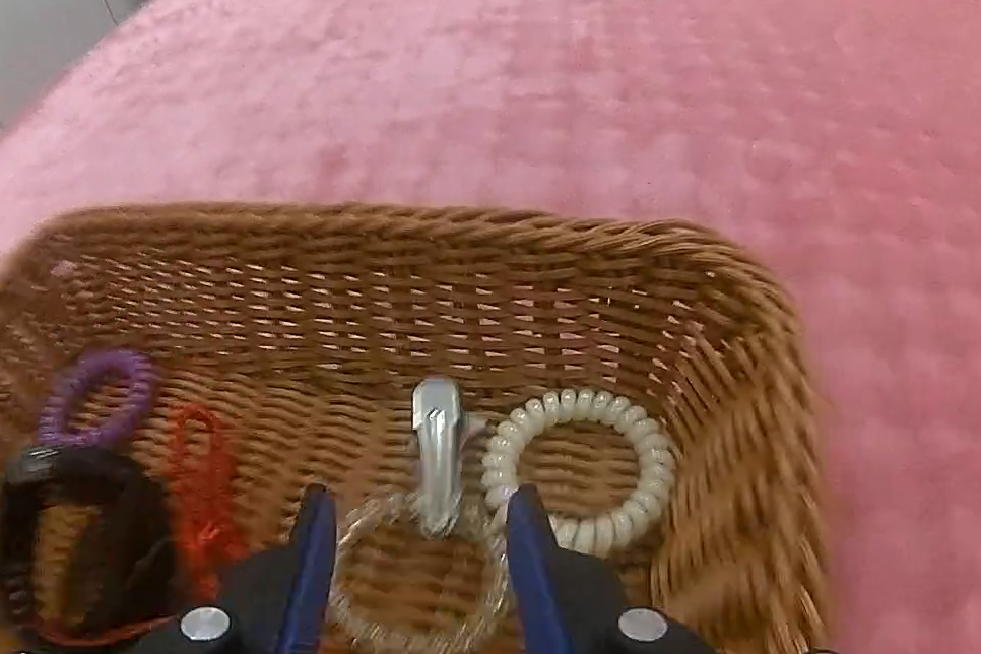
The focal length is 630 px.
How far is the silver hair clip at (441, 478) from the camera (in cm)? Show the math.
Physical size ≈ 4.8 cm
Edges: (435, 376), (445, 535)
Size in the image = √((445 - 435)² + (535 - 376)²) = 159 px
Depth = focal length · physical size / size in the image = 630 · 4.8 / 159 = 19.0 cm
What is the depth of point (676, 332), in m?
0.170
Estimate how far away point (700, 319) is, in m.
0.162
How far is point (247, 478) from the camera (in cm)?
19.7
